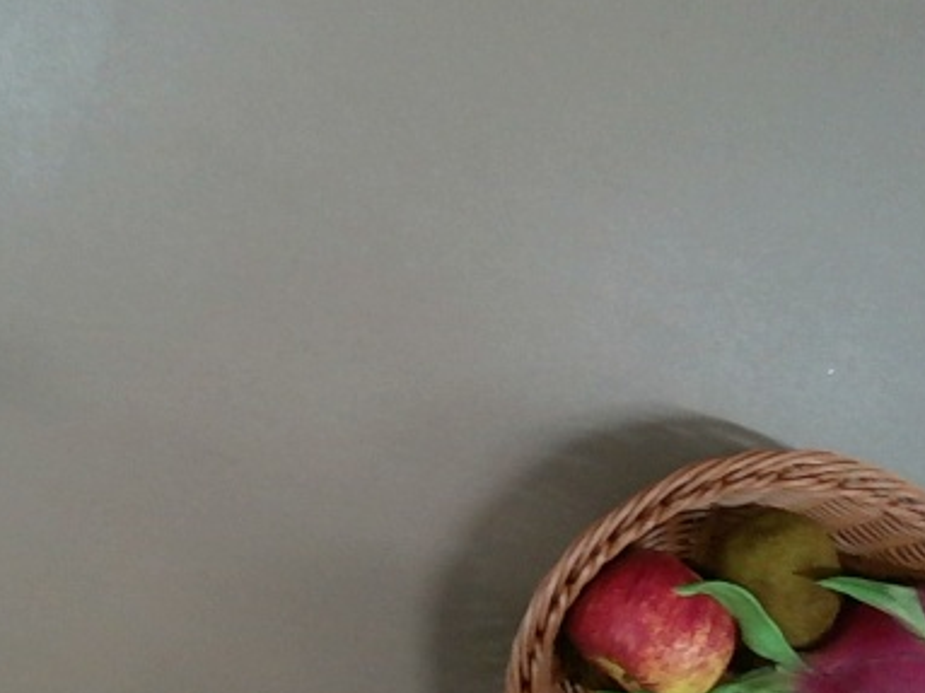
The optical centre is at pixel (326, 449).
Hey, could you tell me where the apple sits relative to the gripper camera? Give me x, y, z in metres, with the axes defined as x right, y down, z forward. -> (0.150, 0.086, 0.413)
